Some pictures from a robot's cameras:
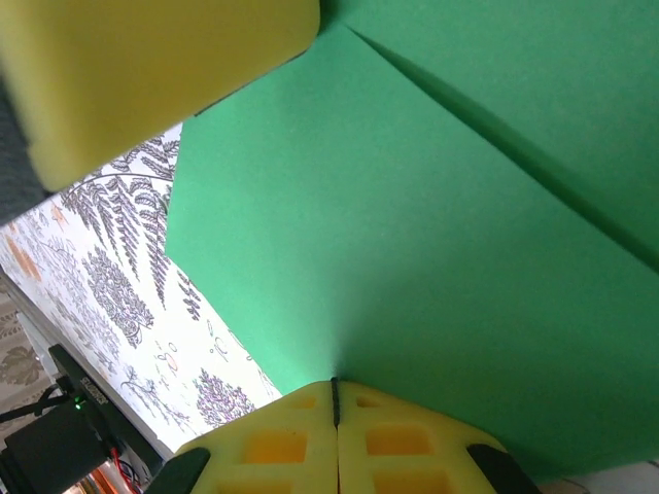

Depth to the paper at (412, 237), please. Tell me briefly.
62 mm or so.
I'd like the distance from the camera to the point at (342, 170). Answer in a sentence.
The depth is 66 mm.
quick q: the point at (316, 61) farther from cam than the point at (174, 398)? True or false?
false
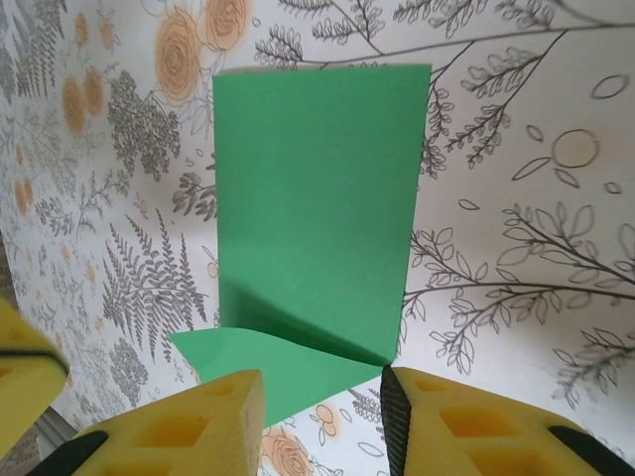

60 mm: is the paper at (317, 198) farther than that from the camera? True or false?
true
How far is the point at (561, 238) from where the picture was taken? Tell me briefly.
Estimated at 93 mm.
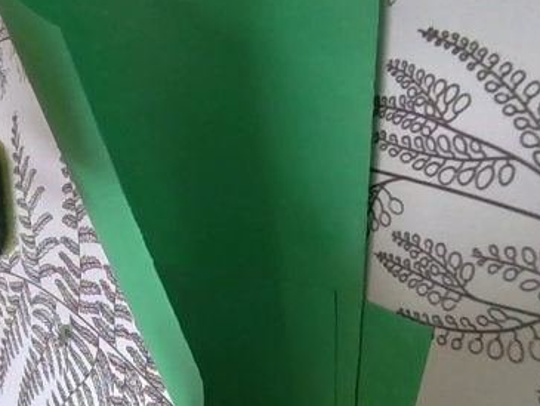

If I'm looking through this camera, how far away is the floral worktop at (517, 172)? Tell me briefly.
Estimated at 67 mm.
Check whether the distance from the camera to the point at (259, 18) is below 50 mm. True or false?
false
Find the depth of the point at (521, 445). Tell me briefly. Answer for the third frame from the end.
Around 65 mm.
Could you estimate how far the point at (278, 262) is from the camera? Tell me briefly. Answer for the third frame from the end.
88 mm from the camera.
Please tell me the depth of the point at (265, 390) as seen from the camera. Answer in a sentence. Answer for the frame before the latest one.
The point at (265, 390) sits about 179 mm away.
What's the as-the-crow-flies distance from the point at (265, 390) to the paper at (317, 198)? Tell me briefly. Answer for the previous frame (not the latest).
Best guess: 96 mm.
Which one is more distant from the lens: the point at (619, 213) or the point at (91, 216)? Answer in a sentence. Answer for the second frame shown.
That would be the point at (91, 216).
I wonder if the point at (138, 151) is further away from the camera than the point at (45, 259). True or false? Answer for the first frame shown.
false
